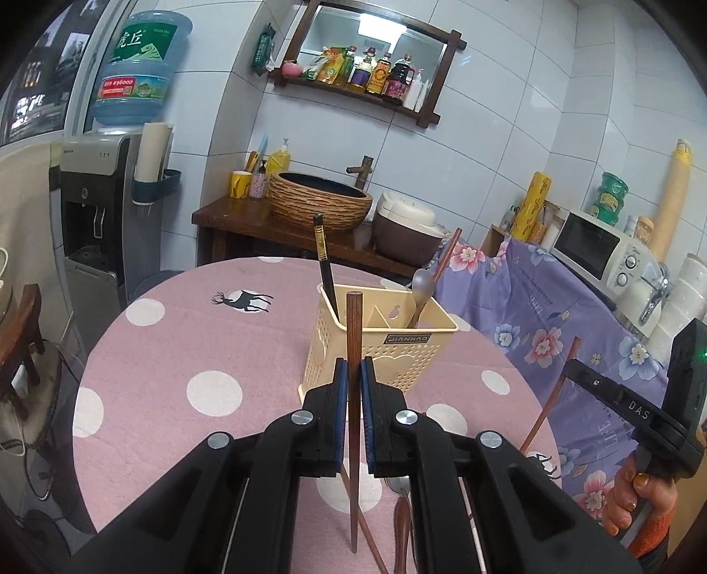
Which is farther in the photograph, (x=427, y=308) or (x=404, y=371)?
(x=427, y=308)

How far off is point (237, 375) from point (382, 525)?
0.826ft

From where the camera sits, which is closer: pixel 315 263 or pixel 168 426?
pixel 168 426

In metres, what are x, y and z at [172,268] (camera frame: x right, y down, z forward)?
(-0.716, -0.111, 0.889)

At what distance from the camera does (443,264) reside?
32.4 cm

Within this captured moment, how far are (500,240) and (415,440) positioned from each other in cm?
142.8

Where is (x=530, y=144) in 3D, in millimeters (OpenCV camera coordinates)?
(940, -813, 1055)

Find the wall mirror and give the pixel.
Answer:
(379, 48)

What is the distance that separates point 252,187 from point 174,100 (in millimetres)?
515

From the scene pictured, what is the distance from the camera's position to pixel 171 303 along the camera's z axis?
0.38 metres

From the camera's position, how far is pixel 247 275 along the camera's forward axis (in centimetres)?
52.3

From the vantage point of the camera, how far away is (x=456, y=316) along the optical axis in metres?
0.66

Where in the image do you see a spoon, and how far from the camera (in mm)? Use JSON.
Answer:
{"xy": [420, 287], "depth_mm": 307}

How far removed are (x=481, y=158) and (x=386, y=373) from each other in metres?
1.28

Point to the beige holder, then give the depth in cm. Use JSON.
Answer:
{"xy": [397, 348], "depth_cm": 25.7}

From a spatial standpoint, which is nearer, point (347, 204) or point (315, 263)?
point (315, 263)

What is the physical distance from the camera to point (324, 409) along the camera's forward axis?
0.08 meters

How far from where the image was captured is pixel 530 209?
1.04 meters

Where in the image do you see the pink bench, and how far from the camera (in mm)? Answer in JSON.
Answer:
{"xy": [176, 345], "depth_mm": 316}

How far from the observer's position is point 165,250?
0.85m

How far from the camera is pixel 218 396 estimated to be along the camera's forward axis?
28.0cm
